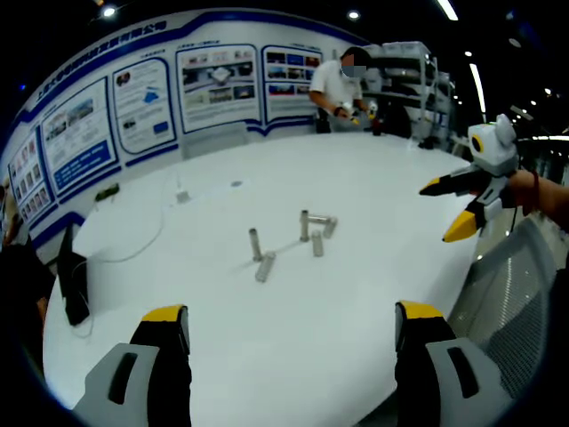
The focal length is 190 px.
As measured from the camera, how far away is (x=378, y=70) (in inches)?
80.14

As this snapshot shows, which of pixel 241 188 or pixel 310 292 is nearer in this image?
pixel 310 292

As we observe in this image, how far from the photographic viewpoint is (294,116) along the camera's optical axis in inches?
92.29

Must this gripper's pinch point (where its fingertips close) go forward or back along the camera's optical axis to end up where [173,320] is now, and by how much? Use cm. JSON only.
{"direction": "back", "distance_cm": 4.0}

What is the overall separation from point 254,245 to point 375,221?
252 mm

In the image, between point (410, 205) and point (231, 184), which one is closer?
point (410, 205)

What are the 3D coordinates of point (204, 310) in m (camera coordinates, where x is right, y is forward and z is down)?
(-0.116, 0.219, 0.127)

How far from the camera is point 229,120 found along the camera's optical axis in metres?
1.947

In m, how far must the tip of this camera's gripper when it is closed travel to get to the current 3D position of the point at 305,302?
0.127

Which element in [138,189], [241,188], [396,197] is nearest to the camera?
[396,197]

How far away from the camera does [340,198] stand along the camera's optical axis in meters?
0.455

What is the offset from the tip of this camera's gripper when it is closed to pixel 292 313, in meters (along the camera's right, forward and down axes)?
(0.001, 0.101, 0.062)

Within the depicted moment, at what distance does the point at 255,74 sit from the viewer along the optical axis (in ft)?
5.817

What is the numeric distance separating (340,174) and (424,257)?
0.395 m

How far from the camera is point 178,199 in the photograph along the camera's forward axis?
0.460 meters

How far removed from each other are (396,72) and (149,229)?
14.134 feet

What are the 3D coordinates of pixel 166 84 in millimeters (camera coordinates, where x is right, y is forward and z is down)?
(-1302, 1317, -1434)

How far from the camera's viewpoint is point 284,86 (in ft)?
6.707

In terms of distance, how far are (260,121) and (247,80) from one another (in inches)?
22.58

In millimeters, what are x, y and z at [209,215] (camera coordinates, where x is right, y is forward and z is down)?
(-186, 419, -5)

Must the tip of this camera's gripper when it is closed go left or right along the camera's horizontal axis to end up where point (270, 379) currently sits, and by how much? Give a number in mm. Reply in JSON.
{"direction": "left", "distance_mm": 22}

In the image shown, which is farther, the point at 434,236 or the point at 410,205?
the point at 410,205

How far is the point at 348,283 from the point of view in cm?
24.9

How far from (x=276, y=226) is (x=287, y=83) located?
8.014 ft

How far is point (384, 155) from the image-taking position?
822mm

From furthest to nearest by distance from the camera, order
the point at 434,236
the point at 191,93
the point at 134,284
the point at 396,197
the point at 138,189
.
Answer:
the point at 191,93 → the point at 138,189 → the point at 396,197 → the point at 434,236 → the point at 134,284

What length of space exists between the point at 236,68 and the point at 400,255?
238.8cm
